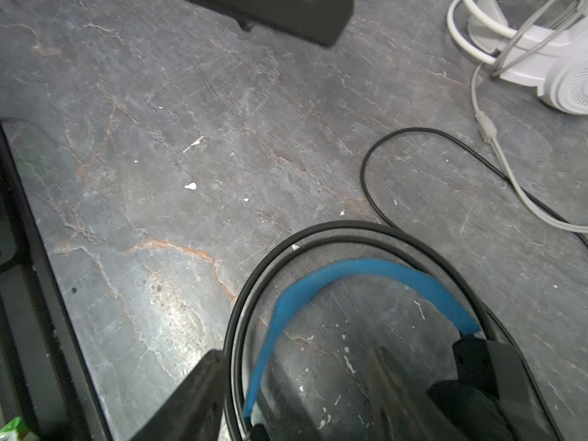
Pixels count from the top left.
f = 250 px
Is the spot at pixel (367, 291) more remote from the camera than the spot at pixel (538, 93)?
no
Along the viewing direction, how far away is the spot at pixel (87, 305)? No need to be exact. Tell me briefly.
The spot at pixel (87, 305) sits about 21 cm away.
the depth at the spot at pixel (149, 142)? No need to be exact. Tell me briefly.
Maybe 25 cm.
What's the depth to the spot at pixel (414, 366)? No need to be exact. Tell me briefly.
Close to 20 cm.
